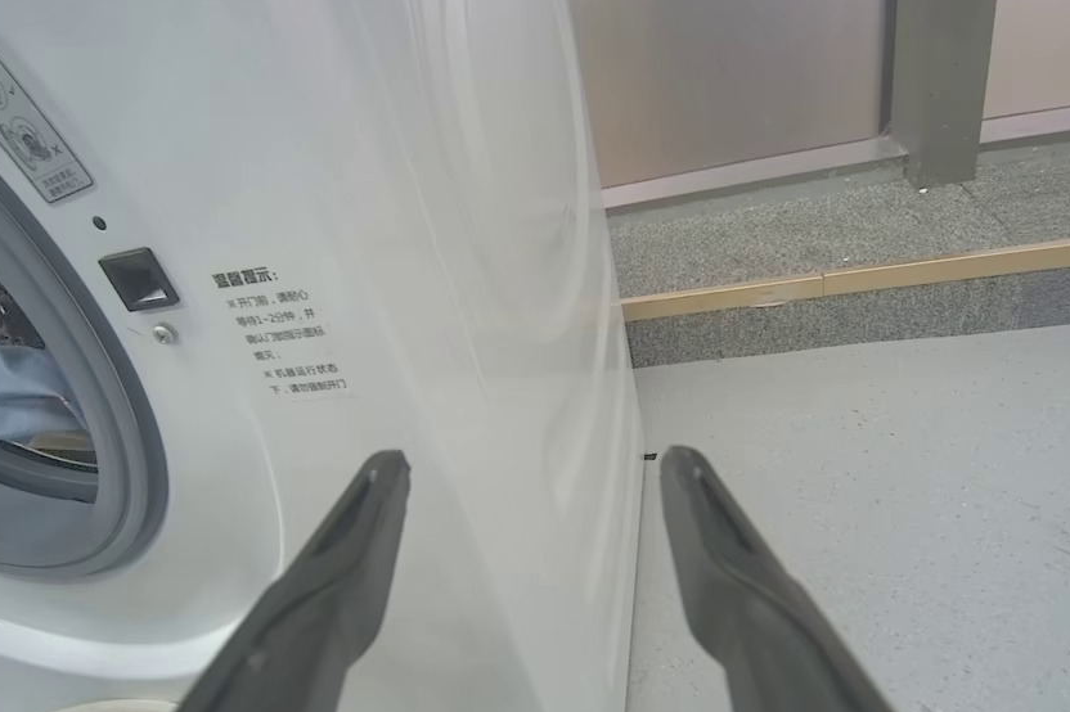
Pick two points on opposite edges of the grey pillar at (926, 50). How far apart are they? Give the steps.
True span ≈ 16.2 cm
Edges: (884, 49), (989, 53)
Span in the image = sqrt((989 - 884)^2 + (53 - 49)^2) = 105 px
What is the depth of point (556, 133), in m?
0.45
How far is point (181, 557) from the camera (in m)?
0.34
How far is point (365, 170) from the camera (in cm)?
19.7
